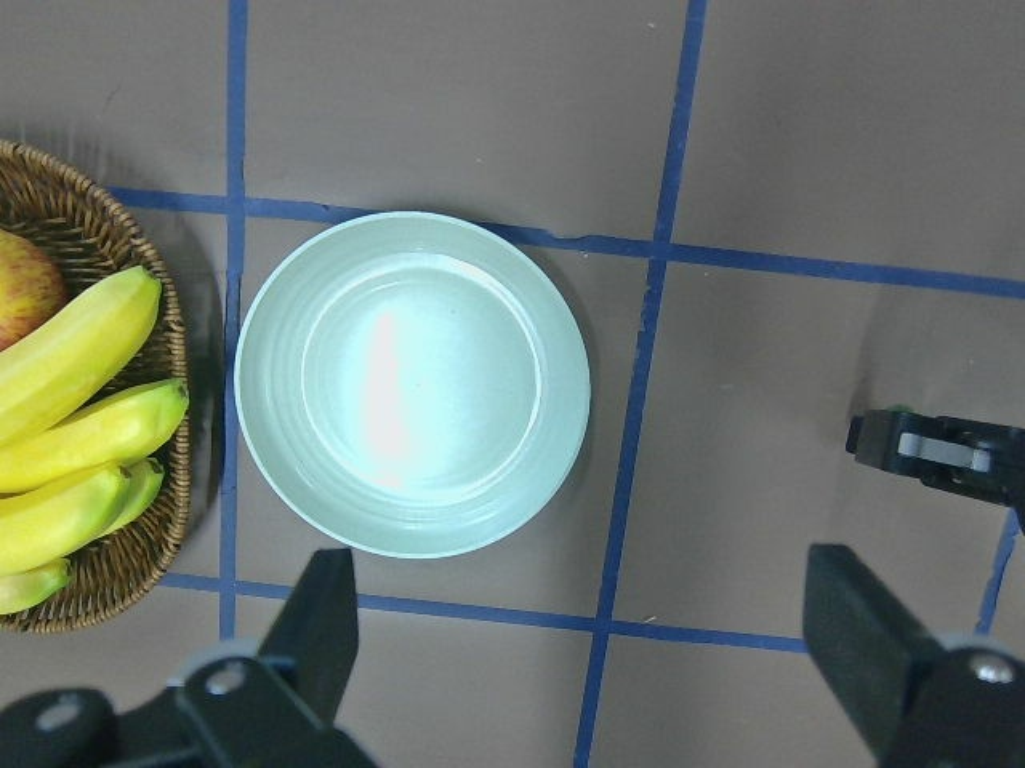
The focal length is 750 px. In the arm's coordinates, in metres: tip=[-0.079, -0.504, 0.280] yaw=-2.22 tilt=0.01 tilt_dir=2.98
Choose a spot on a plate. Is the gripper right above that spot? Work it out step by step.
Plate: pixel (414, 380)
Spot straight below the gripper: (554, 350)
Gap right in the picture ≈ -0.081 m
Gap up in the picture ≈ -0.017 m
Picture right, in the arm's axes = (cos(yaw), sin(yaw)) = (cos(-2.22), sin(-2.22)) = (-0.605, -0.797)
Picture up, in the arm's axes = (-sin(yaw), cos(yaw)) = (0.797, -0.605)
Move = gap right · picture right + gap up · picture up = -0.081 · (-0.605, -0.797) + (-0.017) · (0.797, -0.605) = (0.035, 0.075) m
New position = tip + move = (-0.079, -0.504) + (0.035, 0.075) = (-0.044, -0.429) m
Distance to move = √(0.035² + 0.075²) = 0.083 m
Lined up (within 0.02 m)? 0.083 ≥ 0.02, so no
